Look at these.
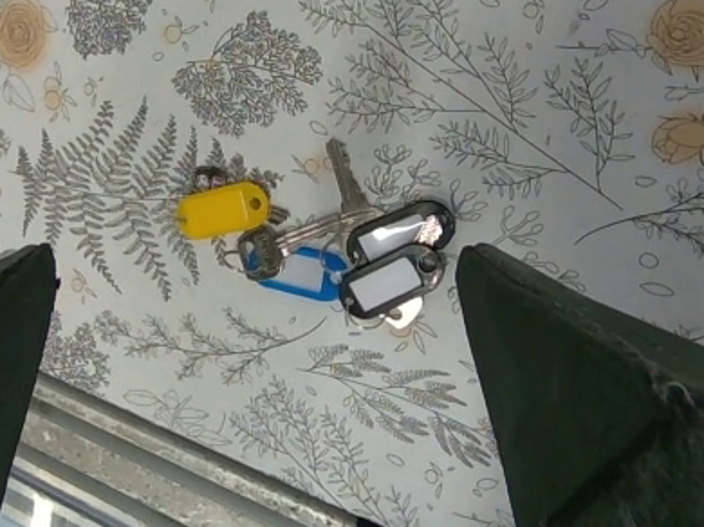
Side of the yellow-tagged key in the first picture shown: left.
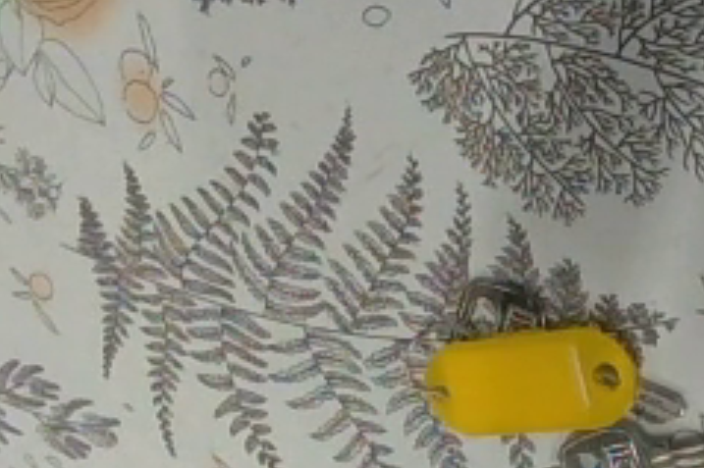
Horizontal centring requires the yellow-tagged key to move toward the left.
